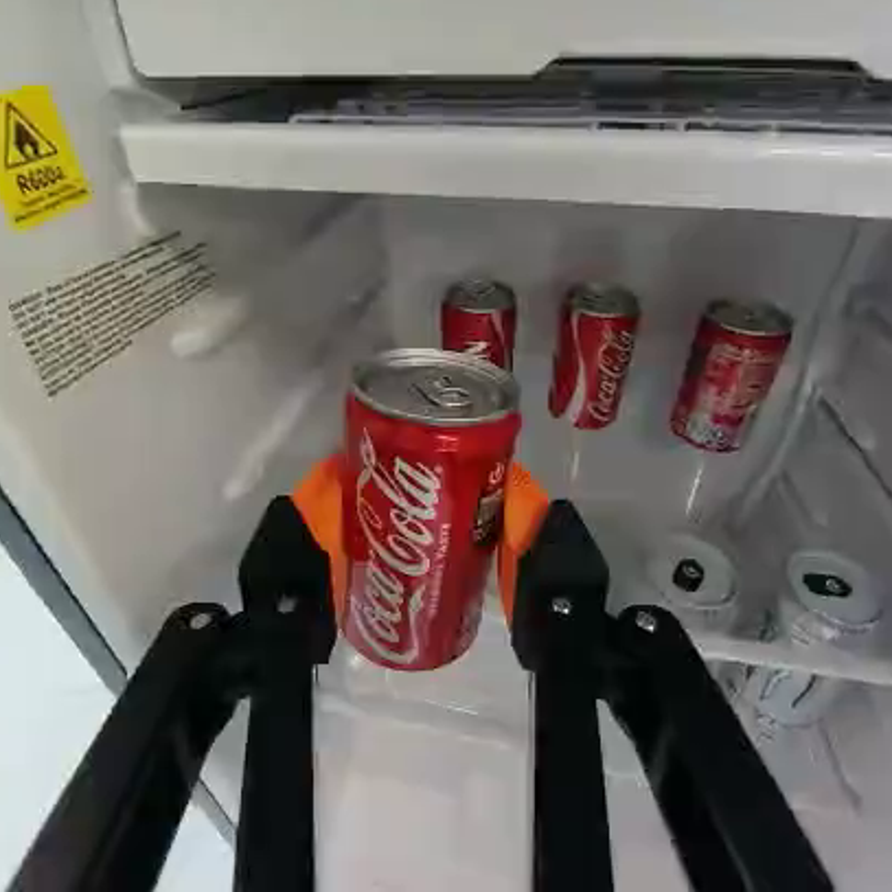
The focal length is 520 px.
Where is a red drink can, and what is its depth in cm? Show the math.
Location: (746, 334)
Opposite edges: (699, 445), (756, 303)
Size in the image = √((756 − 699)² + (445 − 303)²) = 153 px
Physical size ≈ 10.8 cm
Distance from the camera = focal length × physical size ÷ size in the image = 520 × 10.8 ÷ 153 = 36.7 cm
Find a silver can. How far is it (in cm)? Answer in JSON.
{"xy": [829, 605], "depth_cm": 30.9}
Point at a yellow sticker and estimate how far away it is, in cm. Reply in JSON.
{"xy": [16, 126], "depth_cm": 13.9}
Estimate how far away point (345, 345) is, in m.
0.39
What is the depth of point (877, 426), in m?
0.37
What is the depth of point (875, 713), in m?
0.34
